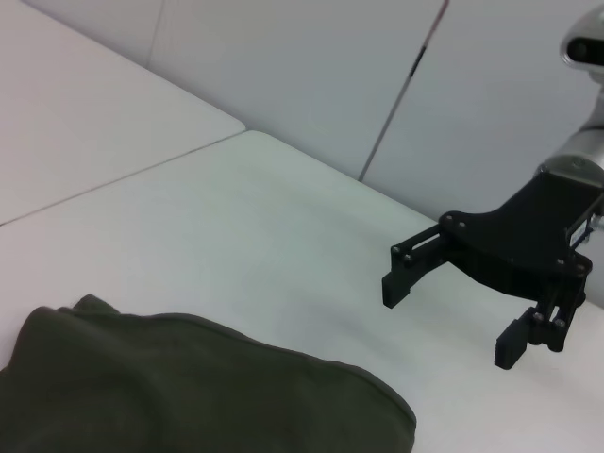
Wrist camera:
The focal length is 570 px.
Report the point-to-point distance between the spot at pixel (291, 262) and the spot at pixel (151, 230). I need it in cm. About 13.7 centimeters, straight-line.
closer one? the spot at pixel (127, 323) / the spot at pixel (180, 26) The spot at pixel (127, 323) is in front.
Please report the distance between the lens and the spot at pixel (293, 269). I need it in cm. Roughly 55.7 centimeters.
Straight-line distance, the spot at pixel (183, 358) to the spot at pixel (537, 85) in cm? Around 54.3 centimeters.
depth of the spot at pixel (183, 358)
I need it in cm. Approximately 40.5 centimeters.
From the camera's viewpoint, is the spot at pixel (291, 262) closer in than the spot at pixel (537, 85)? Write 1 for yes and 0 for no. 1
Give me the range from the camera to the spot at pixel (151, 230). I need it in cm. 52.4 centimeters or so.
